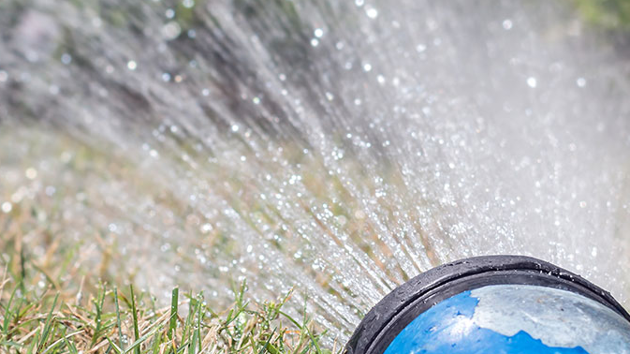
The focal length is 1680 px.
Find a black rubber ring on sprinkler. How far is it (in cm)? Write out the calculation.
Location: (436, 291)
Endpoints: (344, 347), (571, 272)
Size in the image = √((571 - 344)² + (347 - 272)²) = 239 px
Real size ≈ 4.2 cm
Distance = focal length · real size / size in the image = 1680 · 4.2 / 239 = 29.5 cm
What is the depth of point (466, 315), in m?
0.287
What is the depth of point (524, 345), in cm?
27.8
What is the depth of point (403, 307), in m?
0.297
